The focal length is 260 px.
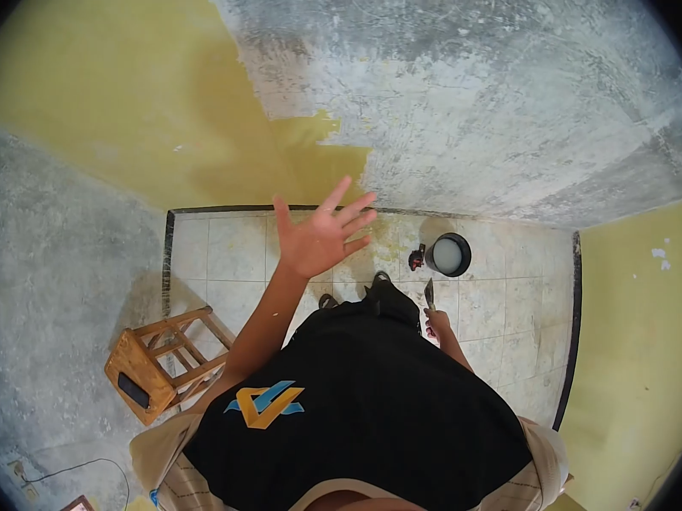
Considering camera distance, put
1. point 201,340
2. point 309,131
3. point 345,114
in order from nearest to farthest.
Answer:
1. point 345,114
2. point 309,131
3. point 201,340

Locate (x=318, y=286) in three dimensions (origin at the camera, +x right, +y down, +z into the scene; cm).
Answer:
(-12.9, 17.9, 148.1)

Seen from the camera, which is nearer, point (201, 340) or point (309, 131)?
point (309, 131)

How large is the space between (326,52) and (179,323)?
4.313 ft

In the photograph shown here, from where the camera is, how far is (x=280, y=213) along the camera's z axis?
37.5 cm

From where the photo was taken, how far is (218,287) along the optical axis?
4.882 ft

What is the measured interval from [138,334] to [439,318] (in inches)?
42.35

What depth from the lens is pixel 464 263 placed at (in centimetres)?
133.1

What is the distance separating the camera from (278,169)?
3.063 ft

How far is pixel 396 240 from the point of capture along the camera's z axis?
152.3 cm

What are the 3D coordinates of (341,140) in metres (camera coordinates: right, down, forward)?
(0.005, -0.347, 0.735)

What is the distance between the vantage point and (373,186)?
1101 millimetres

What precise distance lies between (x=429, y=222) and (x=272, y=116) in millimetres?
1192

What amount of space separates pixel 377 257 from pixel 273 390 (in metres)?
1.322

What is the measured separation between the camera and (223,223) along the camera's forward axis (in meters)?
1.508

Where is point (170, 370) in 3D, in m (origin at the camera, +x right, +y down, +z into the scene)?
(-1.126, 0.772, 1.340)

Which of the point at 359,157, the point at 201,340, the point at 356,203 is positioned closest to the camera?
the point at 356,203

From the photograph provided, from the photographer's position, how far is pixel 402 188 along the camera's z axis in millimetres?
1115

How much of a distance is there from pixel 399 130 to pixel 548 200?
0.983 meters

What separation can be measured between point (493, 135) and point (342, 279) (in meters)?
1.085

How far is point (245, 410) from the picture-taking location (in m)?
0.207

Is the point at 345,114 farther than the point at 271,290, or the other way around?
the point at 345,114

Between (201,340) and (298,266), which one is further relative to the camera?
(201,340)
